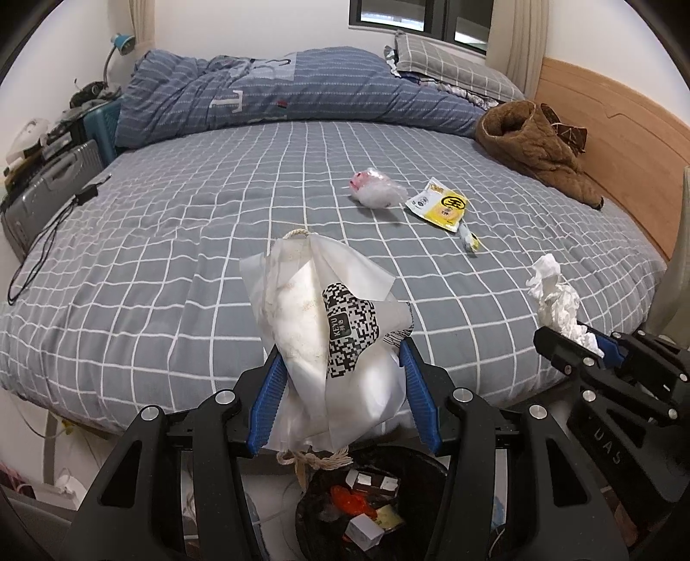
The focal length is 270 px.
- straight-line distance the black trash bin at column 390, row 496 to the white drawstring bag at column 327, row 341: 20.3 inches
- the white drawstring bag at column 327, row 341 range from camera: 3.7 inches
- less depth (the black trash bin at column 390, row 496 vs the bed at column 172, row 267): the bed
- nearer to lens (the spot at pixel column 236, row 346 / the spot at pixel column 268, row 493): the spot at pixel column 236, row 346
